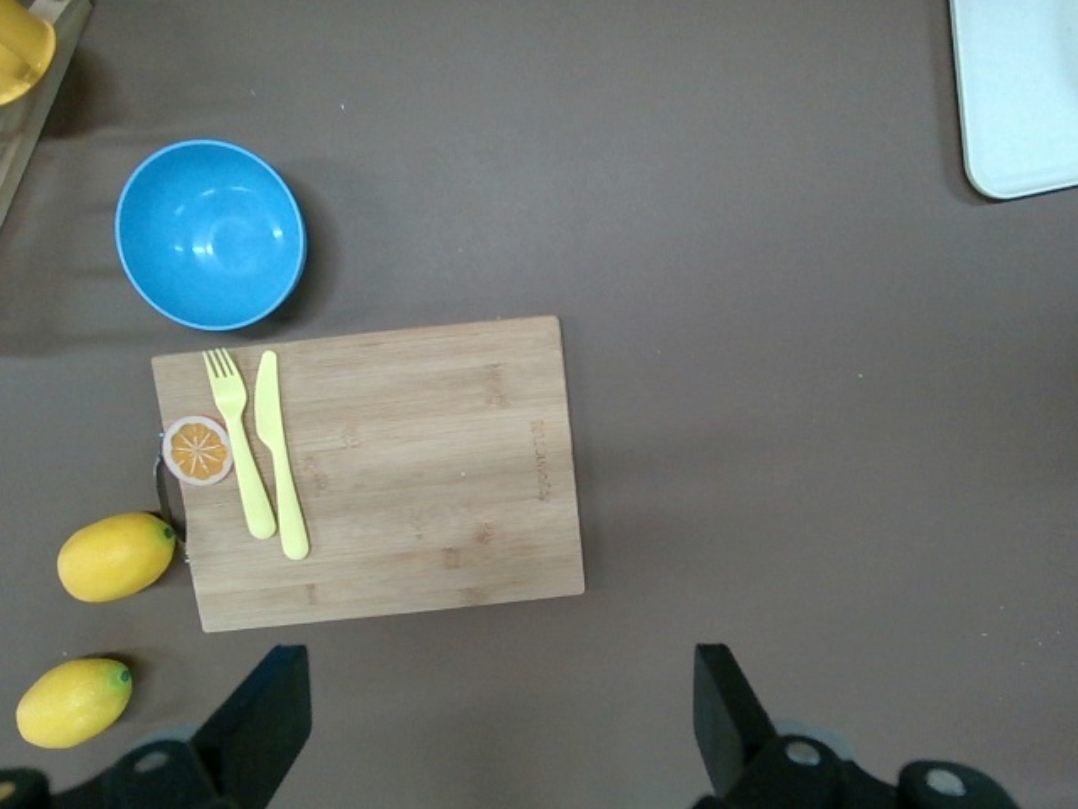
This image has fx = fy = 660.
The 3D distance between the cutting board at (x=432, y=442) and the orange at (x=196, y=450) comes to 192 mm.
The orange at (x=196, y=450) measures 55 mm across.
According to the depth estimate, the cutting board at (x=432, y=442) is 537 mm from the camera.
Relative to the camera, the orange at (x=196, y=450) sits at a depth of 529 mm.
